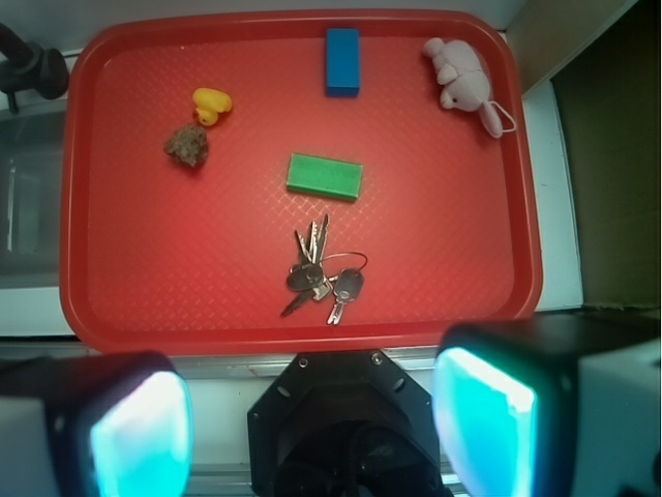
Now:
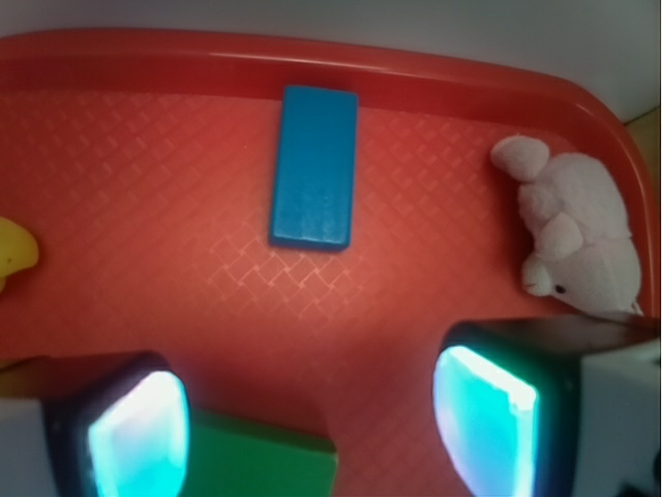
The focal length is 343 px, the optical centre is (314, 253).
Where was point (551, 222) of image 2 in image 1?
[442, 68]
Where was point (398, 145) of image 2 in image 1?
[378, 51]
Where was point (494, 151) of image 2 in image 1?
[423, 48]
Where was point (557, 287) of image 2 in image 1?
[453, 99]
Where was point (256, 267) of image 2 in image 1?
[320, 106]
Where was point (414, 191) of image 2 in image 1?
[387, 70]
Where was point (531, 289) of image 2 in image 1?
[444, 105]
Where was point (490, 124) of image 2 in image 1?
[422, 38]
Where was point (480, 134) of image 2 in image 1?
[417, 42]
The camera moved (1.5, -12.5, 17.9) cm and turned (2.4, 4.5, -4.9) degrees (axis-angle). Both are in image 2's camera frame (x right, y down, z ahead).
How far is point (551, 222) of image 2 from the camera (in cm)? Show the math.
Same point in image 1: (442, 68)
Lens distortion: too large to triangulate
Depth ≈ 11.7 cm
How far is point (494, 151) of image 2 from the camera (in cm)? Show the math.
Same point in image 1: (423, 48)
Lens distortion: too large to triangulate
Depth ≈ 14.1 cm
